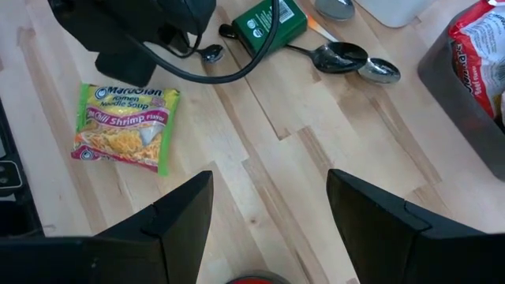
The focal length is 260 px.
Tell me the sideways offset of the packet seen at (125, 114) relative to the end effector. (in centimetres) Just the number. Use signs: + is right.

-17.1

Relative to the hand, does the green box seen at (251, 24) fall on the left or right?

left

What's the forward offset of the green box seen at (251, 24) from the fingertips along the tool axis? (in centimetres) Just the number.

26.3

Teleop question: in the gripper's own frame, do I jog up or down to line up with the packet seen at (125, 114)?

down

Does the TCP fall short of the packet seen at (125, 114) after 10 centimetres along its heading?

yes

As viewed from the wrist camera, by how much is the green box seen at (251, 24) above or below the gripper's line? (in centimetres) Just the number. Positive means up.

8.0

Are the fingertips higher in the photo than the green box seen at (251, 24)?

no

